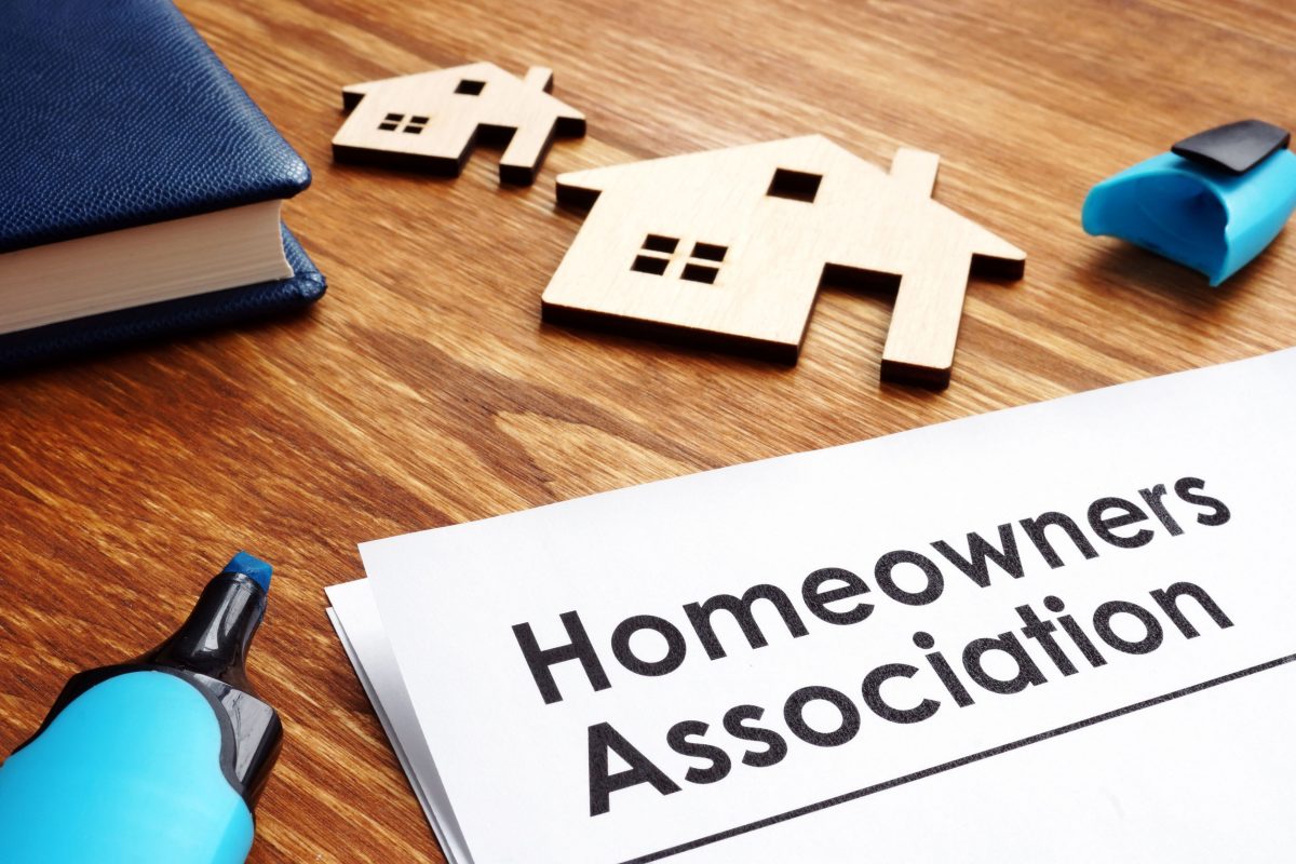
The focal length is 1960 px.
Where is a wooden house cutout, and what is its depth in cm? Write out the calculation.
Position in the image: (771, 247)
Opposite edges: (572, 244), (1024, 259)
Apparent size = √((1024 - 572)² + (259 - 244)²) = 452 px
Real size ≈ 7.4 cm
Distance = focal length · real size / apparent size = 1960 · 7.4 / 452 = 32.1 cm
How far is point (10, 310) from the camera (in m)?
0.29
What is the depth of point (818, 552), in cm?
27.6
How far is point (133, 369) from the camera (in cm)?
30.2
